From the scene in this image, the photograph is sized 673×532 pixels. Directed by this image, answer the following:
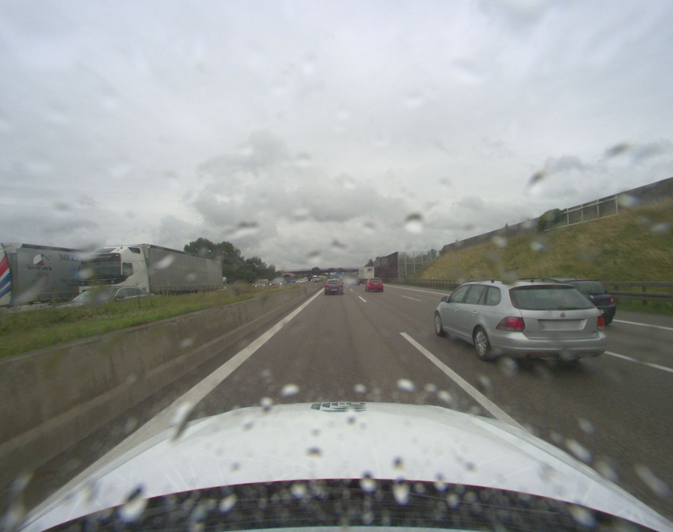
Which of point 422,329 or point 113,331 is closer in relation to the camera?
point 113,331

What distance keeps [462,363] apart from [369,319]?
6213 millimetres

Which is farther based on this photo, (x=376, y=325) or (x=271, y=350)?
(x=376, y=325)

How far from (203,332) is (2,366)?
150 inches

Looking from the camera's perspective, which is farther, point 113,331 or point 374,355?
point 374,355

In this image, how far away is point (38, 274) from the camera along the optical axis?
17.9 metres

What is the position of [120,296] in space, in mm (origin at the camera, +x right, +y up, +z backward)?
(-5061, -711, -7781)

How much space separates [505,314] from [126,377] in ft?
17.7

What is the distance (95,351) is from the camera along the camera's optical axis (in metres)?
3.63

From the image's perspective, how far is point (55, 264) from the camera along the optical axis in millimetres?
18974

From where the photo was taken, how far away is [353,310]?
15746mm

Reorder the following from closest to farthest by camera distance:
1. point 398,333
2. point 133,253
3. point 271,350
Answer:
point 271,350 < point 398,333 < point 133,253

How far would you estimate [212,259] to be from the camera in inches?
1254

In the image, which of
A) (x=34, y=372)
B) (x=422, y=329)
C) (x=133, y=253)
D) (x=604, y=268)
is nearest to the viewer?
(x=34, y=372)

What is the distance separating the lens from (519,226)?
46.0 metres

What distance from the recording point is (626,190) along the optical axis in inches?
1146

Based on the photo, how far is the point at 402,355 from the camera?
651 cm

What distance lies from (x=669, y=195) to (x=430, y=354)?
30.7 meters

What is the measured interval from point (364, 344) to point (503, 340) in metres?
3.09

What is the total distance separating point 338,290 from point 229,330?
2123 centimetres

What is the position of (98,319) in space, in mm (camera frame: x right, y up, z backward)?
(-3846, -862, -5349)

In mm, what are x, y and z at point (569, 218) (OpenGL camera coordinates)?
(24816, 4986, -35977)

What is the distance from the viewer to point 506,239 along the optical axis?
49.7 m
